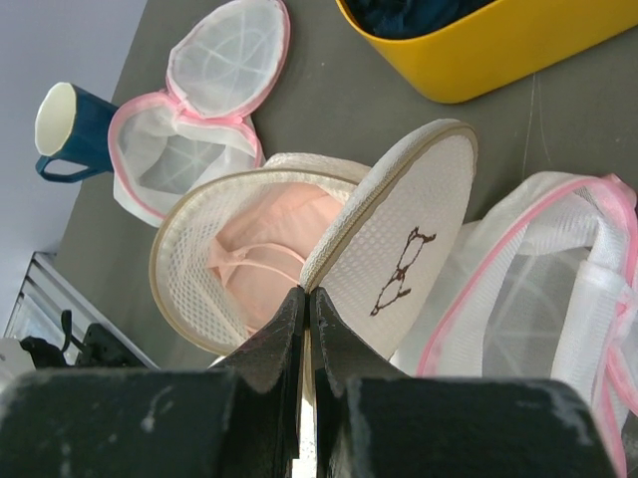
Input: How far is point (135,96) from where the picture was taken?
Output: 54.8 centimeters.
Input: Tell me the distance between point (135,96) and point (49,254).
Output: 30.4 centimeters.
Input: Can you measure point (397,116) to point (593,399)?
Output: 25.3 centimeters.
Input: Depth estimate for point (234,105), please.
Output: 41.2 centimeters.
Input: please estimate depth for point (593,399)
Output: 21.4 centimeters.
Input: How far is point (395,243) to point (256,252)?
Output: 17.1 centimeters.
